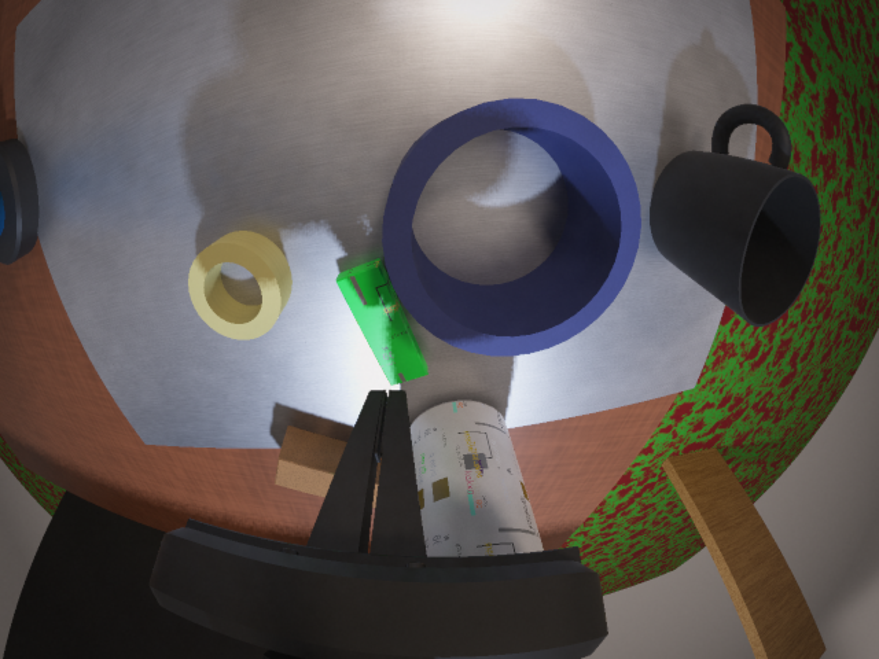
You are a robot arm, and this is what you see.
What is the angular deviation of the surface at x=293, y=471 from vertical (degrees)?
~89°

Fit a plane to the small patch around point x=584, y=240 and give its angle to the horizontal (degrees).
~90°

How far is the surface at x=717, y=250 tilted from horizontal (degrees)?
~90°

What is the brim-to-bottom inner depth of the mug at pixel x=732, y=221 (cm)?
~6.5 cm

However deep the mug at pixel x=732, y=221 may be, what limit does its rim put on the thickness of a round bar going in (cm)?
~7.2 cm

